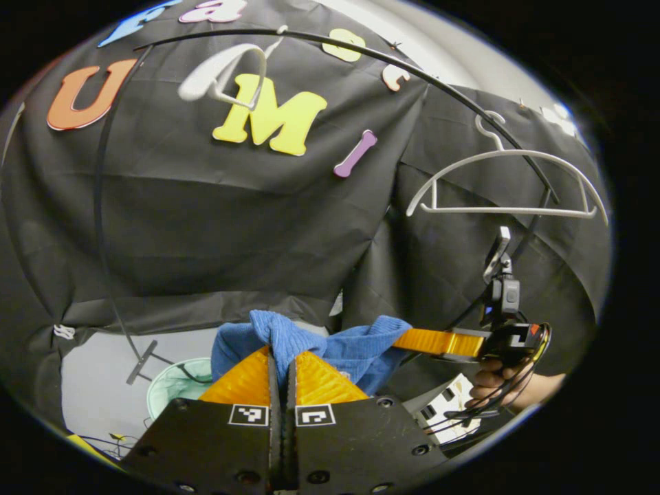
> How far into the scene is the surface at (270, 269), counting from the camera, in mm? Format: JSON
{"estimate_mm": 1032}
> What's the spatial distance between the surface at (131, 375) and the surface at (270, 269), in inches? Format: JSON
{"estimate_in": 38.8}
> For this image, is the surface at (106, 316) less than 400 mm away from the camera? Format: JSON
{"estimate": false}
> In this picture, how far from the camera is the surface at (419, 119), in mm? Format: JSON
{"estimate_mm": 863}
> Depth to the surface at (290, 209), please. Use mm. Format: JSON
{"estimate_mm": 818}
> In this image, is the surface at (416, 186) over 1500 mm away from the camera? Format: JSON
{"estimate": false}
